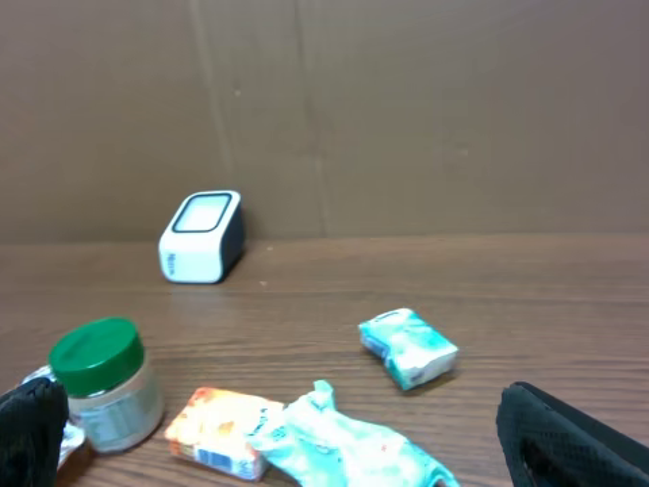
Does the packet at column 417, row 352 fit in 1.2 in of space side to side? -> No
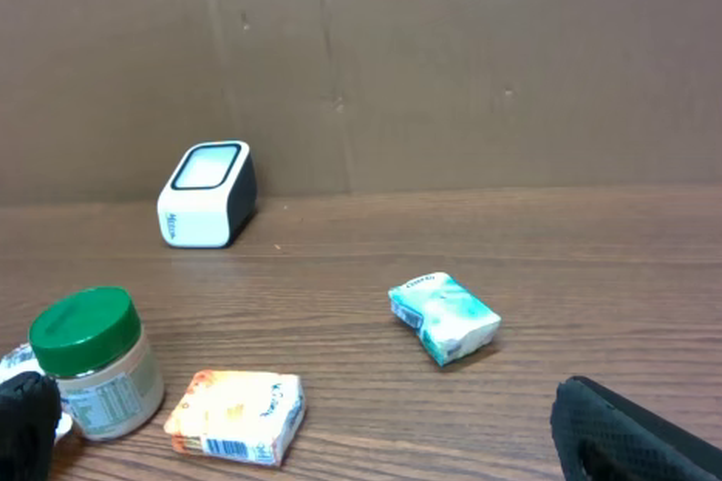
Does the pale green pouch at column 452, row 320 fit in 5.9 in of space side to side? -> Yes
